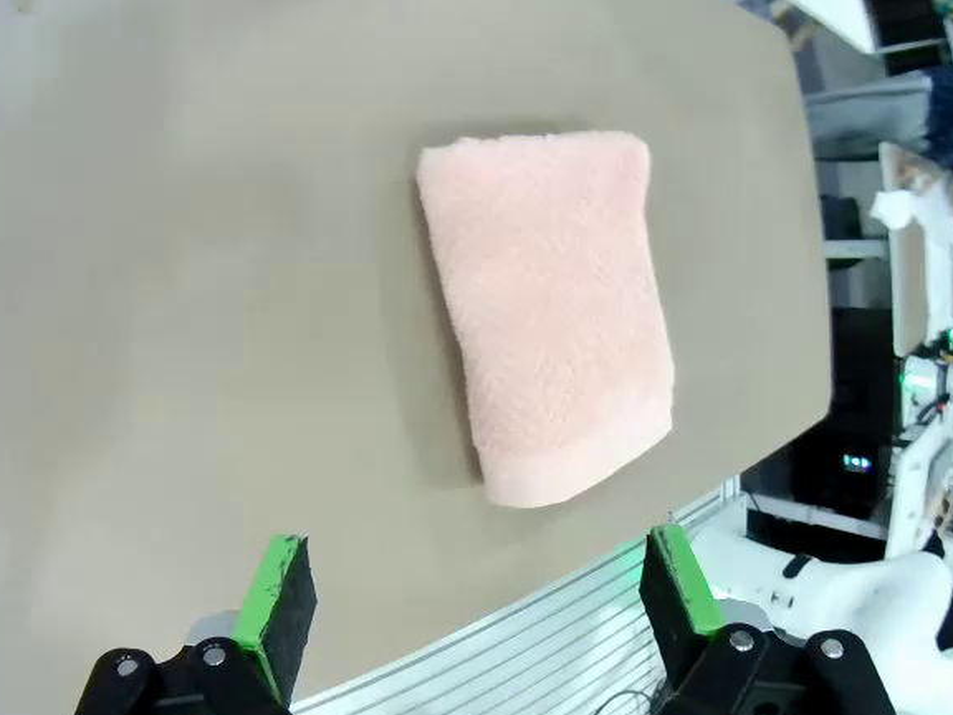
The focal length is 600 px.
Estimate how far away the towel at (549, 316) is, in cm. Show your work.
True size ≈ 25.1 cm
Opposite edges: (529, 137), (570, 497)
Size in pixels = √((570 − 529)² + (497 − 137)²) = 362 px
Depth = focal length × true size / size in pixels = 600 × 25.1 / 362 = 41.6 cm
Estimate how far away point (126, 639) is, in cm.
30.4
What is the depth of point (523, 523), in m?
0.481
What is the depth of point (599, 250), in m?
0.424
